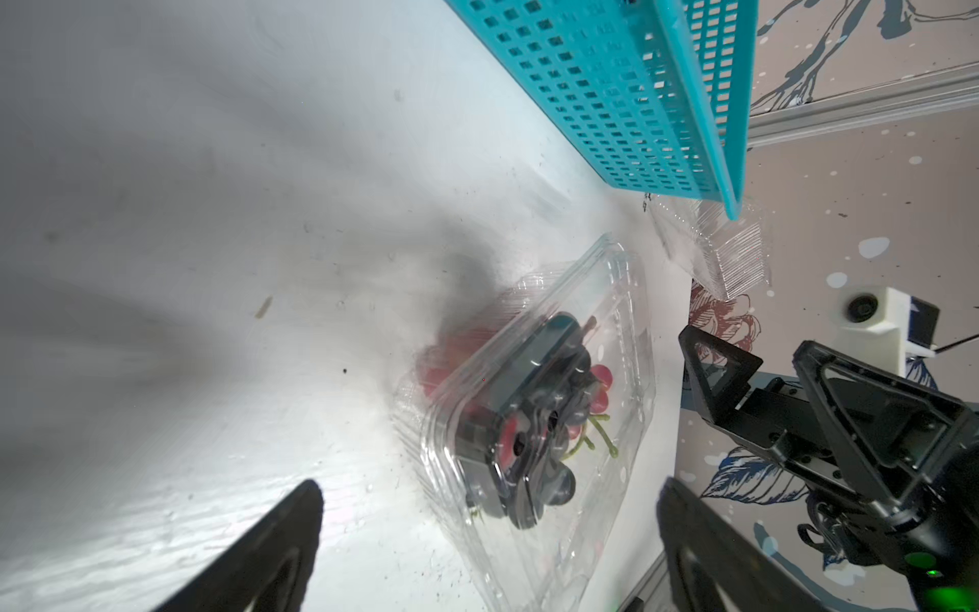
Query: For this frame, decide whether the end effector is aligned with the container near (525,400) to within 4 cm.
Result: yes
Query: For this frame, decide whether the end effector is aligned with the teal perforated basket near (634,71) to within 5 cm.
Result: no
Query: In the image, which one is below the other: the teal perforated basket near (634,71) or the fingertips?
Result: the fingertips
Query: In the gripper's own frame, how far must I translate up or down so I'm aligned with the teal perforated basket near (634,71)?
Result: 10.6 cm up
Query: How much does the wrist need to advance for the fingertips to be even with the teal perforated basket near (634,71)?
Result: 14.1 cm
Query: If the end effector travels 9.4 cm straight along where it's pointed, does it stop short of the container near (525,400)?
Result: no
